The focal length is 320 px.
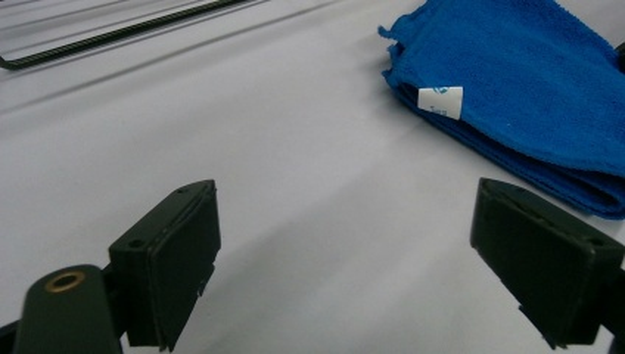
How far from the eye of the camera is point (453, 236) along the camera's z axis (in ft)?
0.490

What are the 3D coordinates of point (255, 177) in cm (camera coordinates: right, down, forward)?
(-2.7, 0.0, 14.9)

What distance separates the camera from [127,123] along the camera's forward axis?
153 mm

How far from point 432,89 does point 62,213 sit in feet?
0.578

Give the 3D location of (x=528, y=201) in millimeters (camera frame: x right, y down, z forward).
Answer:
(54, 6, 80)

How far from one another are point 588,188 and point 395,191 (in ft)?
0.346

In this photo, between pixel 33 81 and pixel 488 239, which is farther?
pixel 33 81

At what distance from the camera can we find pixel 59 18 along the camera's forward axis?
180mm

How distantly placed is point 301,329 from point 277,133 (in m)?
0.091

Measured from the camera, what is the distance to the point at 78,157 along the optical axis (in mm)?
141

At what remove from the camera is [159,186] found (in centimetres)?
13.9

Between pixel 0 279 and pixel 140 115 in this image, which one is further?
pixel 140 115

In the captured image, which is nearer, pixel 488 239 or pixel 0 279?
pixel 488 239

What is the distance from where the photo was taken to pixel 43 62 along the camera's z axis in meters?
0.163

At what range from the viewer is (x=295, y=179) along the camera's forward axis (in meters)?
0.152

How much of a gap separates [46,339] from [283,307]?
8.4 cm

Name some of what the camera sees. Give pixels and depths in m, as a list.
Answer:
- small white label (441, 101): 0.163 m

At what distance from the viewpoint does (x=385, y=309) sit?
0.129 metres
